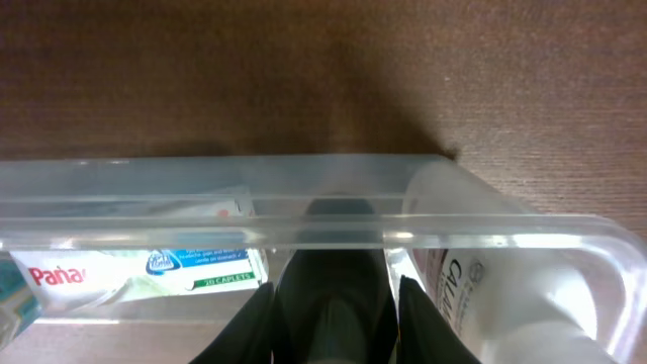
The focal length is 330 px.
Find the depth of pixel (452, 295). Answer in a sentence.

In this image, the depth of pixel (452, 295) is roughly 102 mm.

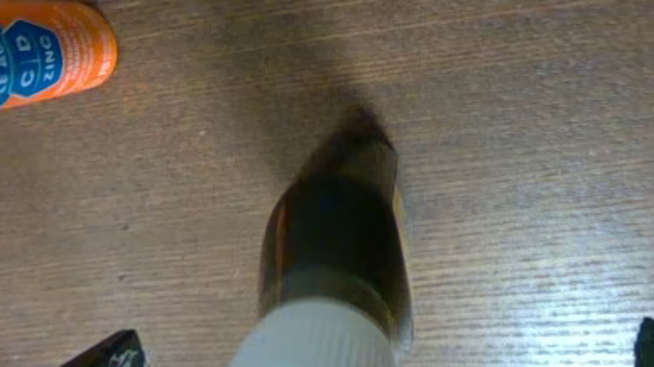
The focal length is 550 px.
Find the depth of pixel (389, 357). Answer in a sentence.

In this image, the depth of pixel (389, 357) is roughly 93 mm.

